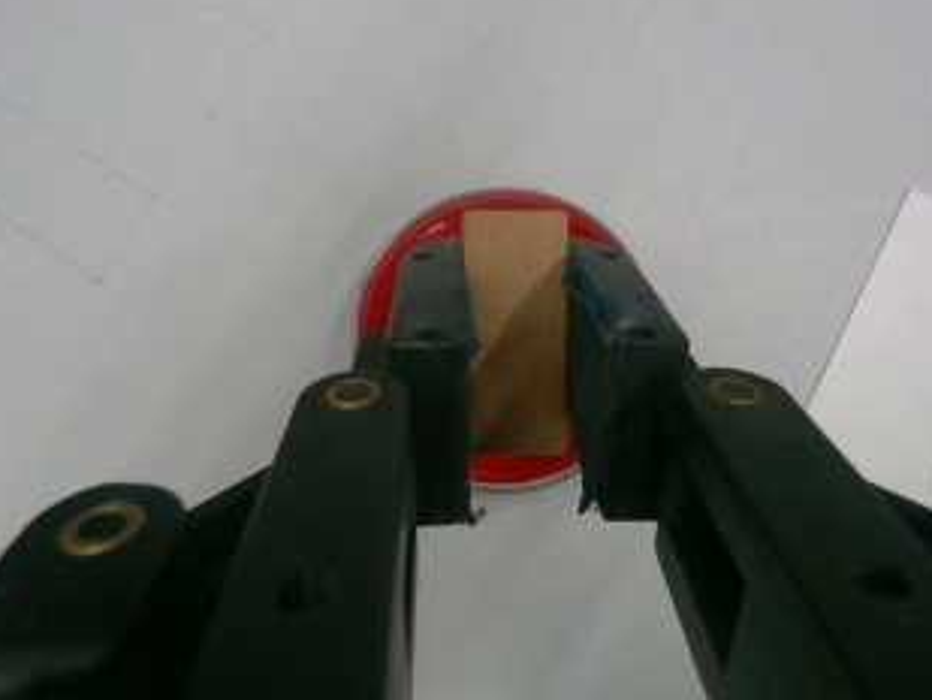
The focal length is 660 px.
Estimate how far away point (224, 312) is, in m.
0.192
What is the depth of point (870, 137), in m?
0.185
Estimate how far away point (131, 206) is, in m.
0.197
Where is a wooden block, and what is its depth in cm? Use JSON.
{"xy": [514, 239], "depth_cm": 10.1}
